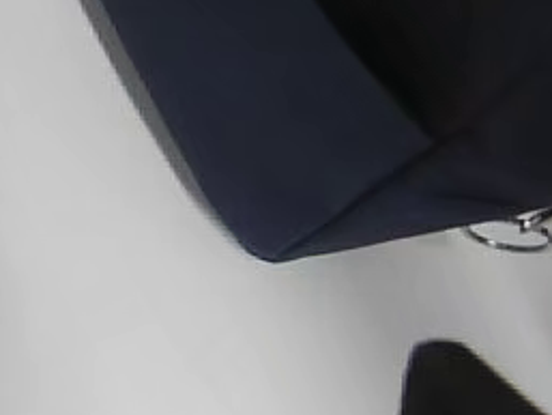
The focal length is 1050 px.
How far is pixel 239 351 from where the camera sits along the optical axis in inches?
15.14

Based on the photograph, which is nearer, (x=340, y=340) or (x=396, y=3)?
(x=396, y=3)

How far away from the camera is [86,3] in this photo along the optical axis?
0.402 m

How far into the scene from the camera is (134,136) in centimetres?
39.5

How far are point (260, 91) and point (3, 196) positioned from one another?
113 mm

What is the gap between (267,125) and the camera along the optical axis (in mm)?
329

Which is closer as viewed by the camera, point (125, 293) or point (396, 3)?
point (396, 3)

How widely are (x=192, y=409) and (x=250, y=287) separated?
0.163 ft

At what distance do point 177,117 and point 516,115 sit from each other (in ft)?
0.469

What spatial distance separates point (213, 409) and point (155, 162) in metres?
0.093

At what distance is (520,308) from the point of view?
420mm

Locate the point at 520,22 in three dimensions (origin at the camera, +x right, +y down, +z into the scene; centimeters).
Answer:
(5.4, -4.1, 24.1)

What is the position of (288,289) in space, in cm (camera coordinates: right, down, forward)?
(0.5, 3.0, 39.6)

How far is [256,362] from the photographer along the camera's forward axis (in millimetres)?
385

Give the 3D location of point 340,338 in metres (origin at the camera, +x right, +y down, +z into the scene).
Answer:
(0.024, 0.049, 0.397)

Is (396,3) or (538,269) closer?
(396,3)

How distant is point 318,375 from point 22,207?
0.124 meters

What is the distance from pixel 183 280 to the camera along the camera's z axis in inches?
15.17

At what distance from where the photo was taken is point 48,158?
1.256ft

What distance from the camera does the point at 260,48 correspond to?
1.013 ft

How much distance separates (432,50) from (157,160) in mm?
154
